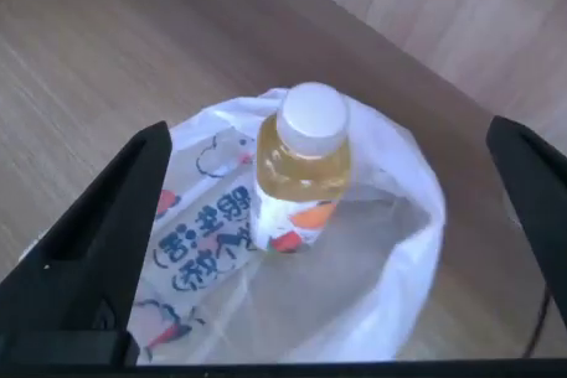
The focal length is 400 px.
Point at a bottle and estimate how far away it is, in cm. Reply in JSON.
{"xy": [303, 159], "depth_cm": 23.2}
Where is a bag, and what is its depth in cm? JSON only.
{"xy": [237, 304], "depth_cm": 33.3}
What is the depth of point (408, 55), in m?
0.499
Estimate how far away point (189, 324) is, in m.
0.320
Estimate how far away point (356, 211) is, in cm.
37.6
